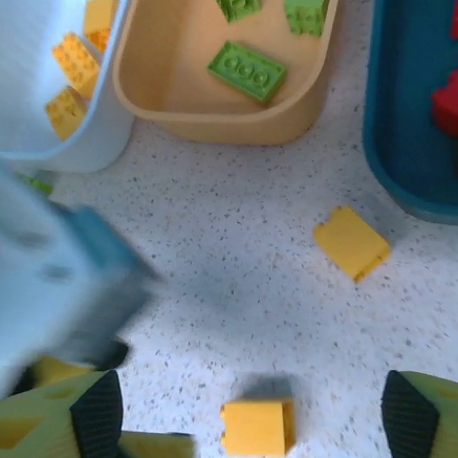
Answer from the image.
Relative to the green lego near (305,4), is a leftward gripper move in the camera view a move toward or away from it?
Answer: away from
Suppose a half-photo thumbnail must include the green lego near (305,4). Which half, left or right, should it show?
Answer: right
